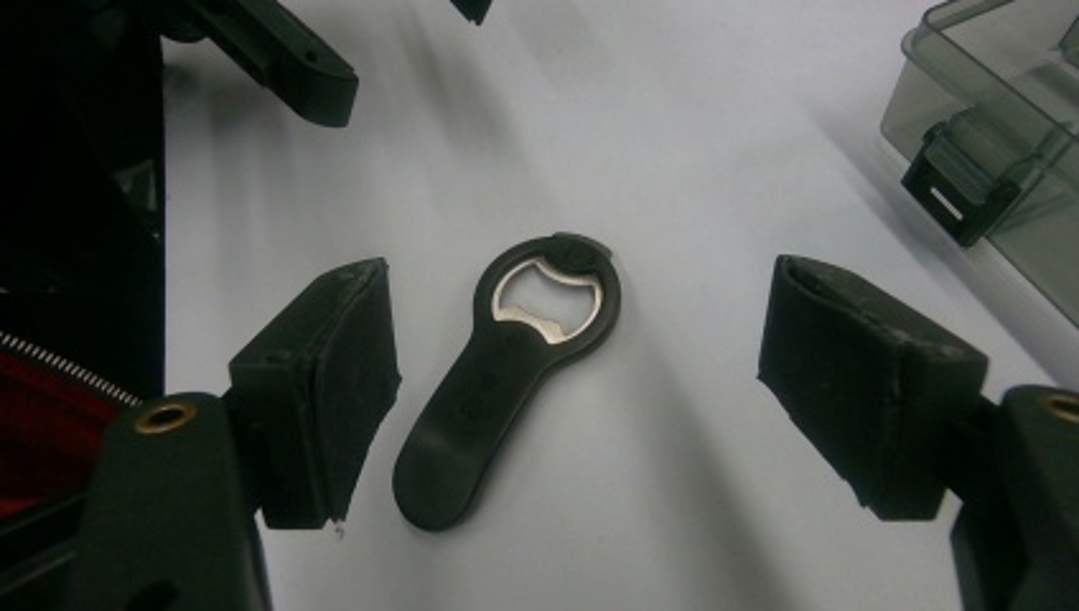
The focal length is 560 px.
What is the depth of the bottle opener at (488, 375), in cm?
16.8
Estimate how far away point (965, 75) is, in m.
0.138
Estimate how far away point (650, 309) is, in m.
0.170
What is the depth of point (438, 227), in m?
0.205
